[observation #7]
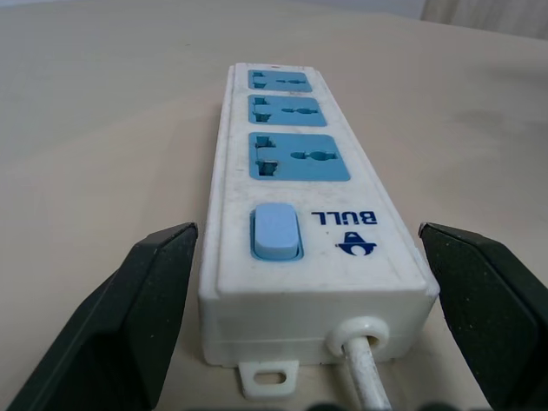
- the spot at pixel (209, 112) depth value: 217 millimeters
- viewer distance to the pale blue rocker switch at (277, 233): 83 millimeters
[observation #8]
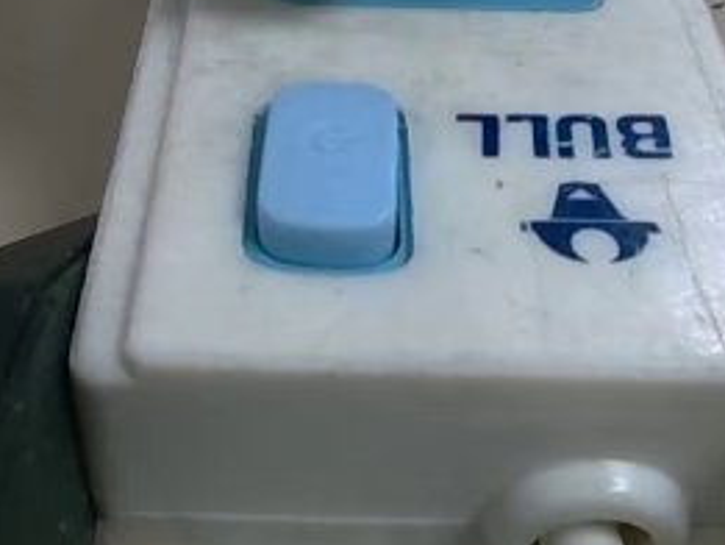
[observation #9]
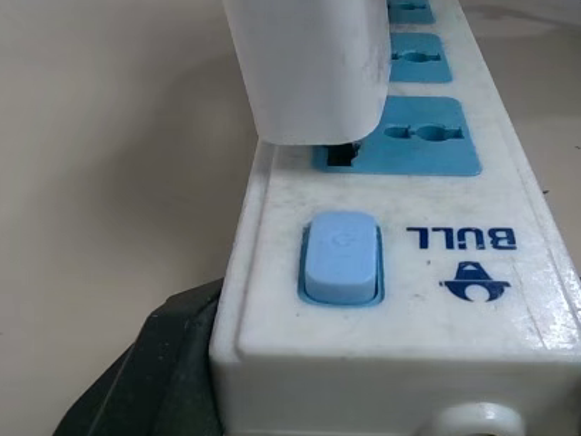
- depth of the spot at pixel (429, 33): 163 millimeters
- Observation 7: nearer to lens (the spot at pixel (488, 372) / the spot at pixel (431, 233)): the spot at pixel (488, 372)
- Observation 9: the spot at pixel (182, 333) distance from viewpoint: 77 millimeters
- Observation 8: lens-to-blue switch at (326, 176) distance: 85 millimeters
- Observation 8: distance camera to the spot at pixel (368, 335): 80 millimeters
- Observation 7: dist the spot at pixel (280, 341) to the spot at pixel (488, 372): 46 millimeters
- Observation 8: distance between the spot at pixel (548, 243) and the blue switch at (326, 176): 18 millimeters
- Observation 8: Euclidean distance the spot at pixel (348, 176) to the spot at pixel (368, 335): 13 millimeters
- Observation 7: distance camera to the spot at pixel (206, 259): 80 millimeters
